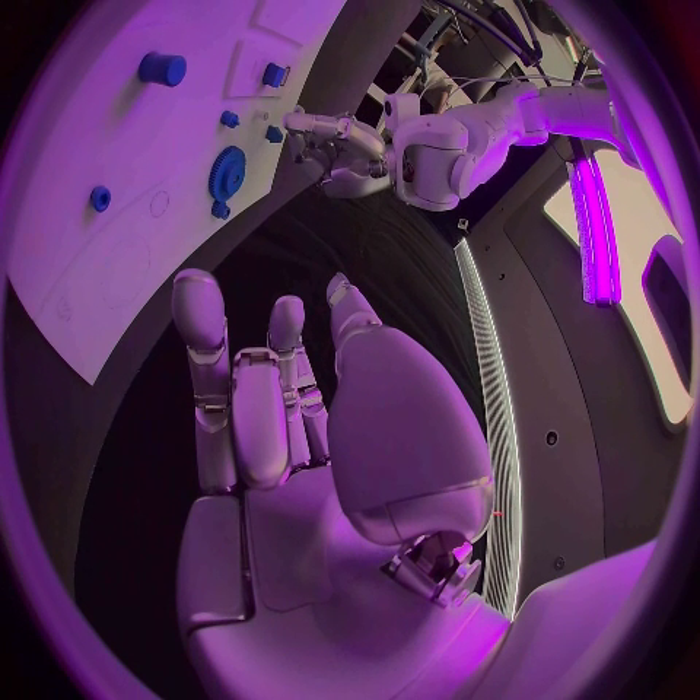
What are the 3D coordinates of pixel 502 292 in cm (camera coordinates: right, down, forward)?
(161.3, -47.4, 159.4)

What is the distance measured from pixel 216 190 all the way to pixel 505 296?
2.241m

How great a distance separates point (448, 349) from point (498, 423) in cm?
60.1

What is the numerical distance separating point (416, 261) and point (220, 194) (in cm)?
161.6

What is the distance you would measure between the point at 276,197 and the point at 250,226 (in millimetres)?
100

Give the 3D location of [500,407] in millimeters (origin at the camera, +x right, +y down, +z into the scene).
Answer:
(1183, 348, 1185)

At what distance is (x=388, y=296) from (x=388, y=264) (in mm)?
261

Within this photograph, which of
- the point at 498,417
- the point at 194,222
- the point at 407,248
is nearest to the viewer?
the point at 194,222

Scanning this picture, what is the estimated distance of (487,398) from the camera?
131.0 centimetres

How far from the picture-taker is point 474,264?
2.109m

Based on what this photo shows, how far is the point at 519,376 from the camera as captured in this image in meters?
1.161

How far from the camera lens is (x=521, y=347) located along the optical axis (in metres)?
1.233

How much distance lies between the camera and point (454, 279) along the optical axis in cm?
197.4

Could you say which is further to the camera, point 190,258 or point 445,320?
point 445,320

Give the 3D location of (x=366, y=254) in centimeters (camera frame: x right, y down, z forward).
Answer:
(13.7, -47.5, 115.6)

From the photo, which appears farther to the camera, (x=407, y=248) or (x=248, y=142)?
(x=407, y=248)

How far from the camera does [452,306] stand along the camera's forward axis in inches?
64.25

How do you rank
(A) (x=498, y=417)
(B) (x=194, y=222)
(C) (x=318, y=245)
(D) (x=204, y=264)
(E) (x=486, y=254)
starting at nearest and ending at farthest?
(B) (x=194, y=222), (D) (x=204, y=264), (C) (x=318, y=245), (A) (x=498, y=417), (E) (x=486, y=254)

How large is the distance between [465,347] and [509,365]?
40.3cm

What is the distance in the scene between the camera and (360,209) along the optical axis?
1.369m

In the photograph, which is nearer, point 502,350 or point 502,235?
point 502,350

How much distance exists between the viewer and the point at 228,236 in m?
0.300

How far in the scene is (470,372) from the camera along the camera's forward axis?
1.367m
